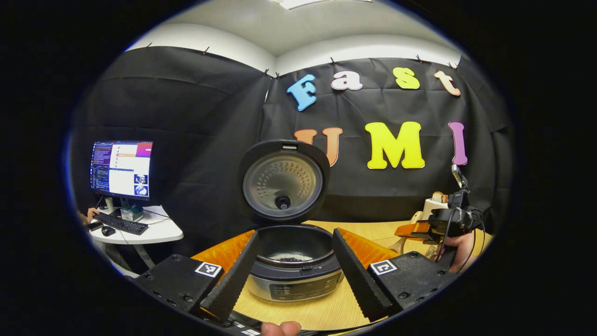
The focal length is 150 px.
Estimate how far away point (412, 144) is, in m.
0.580
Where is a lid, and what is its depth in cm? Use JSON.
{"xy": [285, 164], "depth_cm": 31.6}
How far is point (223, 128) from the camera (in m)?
0.845
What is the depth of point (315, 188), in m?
0.365
